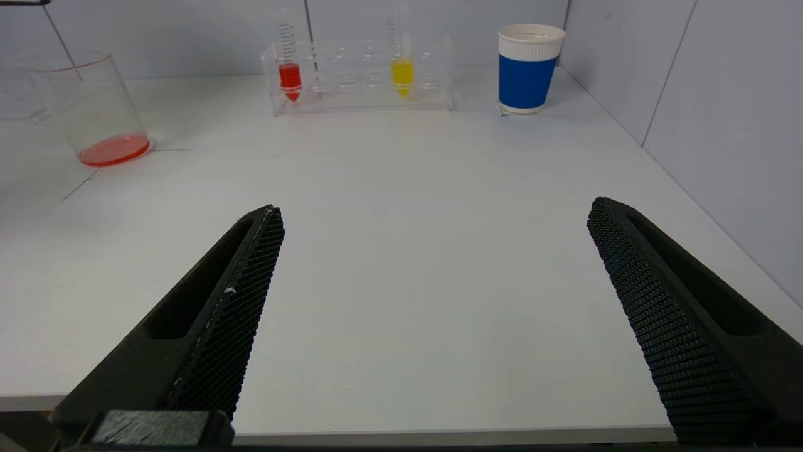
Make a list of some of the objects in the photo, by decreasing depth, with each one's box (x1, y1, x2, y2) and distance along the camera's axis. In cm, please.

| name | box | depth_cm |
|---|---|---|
| clear test tube rack | [262, 36, 453, 116] | 61.7 |
| test tube | [277, 8, 302, 102] | 52.2 |
| test tube | [387, 3, 415, 99] | 51.7 |
| blue white paper cup | [498, 24, 565, 114] | 46.3 |
| clear plastic cup | [21, 51, 153, 167] | 39.9 |

